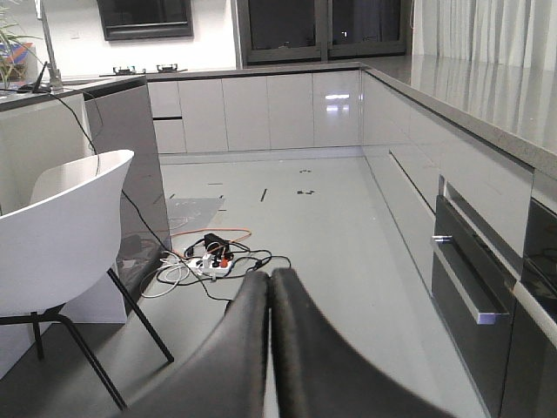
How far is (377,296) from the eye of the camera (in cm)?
156.0

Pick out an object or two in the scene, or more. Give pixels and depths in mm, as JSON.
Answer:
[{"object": "white chair", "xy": [61, 226], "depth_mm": 971}]

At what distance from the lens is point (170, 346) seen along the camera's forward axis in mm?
1614

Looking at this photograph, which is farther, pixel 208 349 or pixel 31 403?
pixel 31 403

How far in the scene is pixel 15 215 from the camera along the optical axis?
34.34 inches

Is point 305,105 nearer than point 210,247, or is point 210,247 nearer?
point 210,247

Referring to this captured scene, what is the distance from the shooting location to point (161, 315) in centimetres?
179.5

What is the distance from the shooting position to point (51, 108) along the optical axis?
140.7cm

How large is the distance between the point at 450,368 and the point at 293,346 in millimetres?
1313

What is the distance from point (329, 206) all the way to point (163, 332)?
3.655 ft

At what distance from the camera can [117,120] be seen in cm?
178.8

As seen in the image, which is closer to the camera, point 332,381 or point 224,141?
point 332,381

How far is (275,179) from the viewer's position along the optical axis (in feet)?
9.58

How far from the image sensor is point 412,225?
5.627 ft

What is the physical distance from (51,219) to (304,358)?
0.99 metres

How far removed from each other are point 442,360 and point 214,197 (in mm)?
1762

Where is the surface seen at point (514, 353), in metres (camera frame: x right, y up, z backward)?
(0.484, -0.323, -0.852)

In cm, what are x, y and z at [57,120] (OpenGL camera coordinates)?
(-69.8, 22.9, -143.9)
